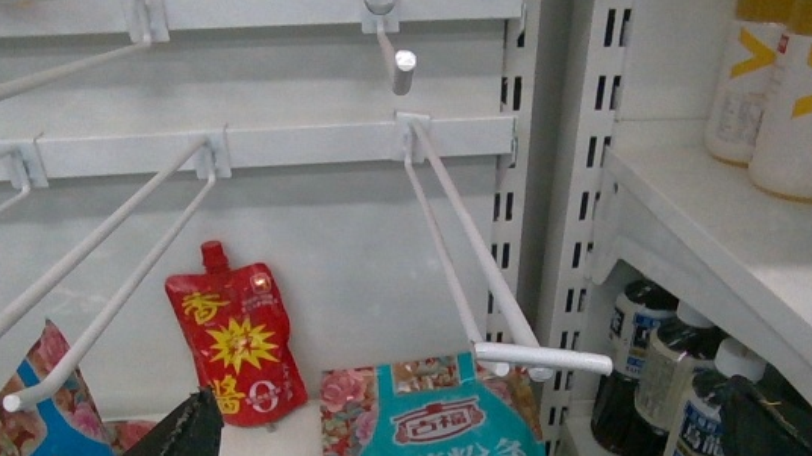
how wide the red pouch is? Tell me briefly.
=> I'd say 3.6 in.
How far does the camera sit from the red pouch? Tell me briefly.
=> It's roughly 20.9 in from the lens.
